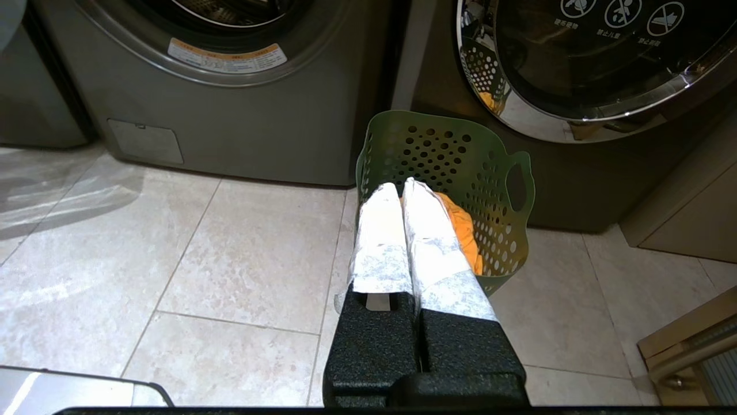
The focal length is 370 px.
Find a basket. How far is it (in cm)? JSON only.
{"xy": [444, 150], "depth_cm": 83.7}
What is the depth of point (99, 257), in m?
0.80
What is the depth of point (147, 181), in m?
0.96
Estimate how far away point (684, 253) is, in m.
1.03
